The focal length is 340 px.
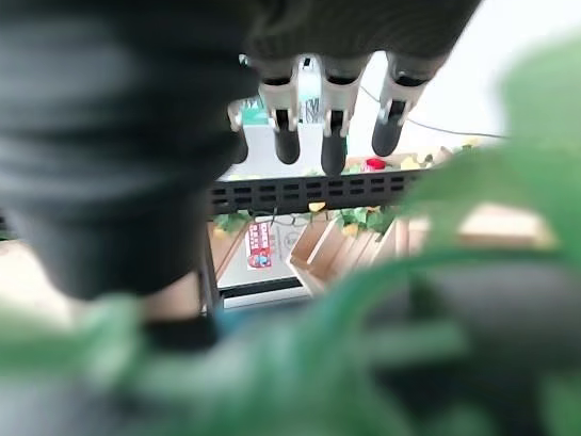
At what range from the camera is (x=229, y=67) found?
0.201ft

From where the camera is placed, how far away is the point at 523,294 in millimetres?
149

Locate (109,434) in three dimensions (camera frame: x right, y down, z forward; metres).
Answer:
(-0.043, 0.052, 0.077)

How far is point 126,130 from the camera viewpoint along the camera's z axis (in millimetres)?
58

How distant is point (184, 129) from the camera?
6.4 centimetres

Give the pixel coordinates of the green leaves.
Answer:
(564, 181)

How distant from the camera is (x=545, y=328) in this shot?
0.136 m

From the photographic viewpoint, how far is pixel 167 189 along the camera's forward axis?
6.7 centimetres

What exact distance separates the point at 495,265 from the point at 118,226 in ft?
0.592

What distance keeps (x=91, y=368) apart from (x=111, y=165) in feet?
0.207

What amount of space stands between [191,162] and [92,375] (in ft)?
0.222

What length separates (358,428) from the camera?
97 mm

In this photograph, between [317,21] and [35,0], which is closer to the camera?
[35,0]

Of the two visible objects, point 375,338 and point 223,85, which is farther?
point 375,338

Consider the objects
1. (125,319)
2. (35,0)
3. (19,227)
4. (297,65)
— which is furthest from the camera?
(297,65)

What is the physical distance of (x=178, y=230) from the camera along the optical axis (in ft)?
0.254

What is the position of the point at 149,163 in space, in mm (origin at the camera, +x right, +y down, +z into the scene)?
(-26, -10, 63)

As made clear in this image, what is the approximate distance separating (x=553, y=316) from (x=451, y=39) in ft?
0.412
